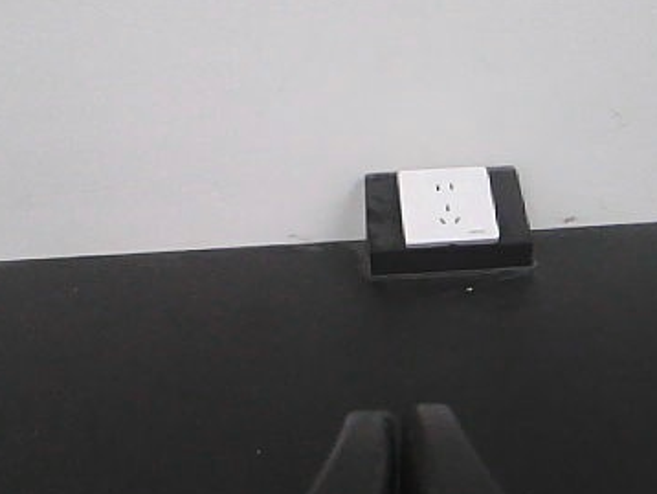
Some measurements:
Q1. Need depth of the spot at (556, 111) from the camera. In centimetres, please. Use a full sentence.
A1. The spot at (556, 111) is at a depth of 84.7 centimetres.

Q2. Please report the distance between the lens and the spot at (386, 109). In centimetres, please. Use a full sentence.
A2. The depth of the spot at (386, 109) is 84.7 centimetres.

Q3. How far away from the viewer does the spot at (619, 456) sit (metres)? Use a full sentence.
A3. The spot at (619, 456) has a depth from the camera of 0.543 metres.

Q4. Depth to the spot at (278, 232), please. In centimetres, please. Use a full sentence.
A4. From the lens, the spot at (278, 232) is about 89.3 centimetres away.

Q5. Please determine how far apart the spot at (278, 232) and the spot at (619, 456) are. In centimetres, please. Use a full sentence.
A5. Measured in 3D, the distance from the spot at (278, 232) to the spot at (619, 456) is 44.0 centimetres.

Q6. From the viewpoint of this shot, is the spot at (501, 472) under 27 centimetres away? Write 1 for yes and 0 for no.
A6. 0

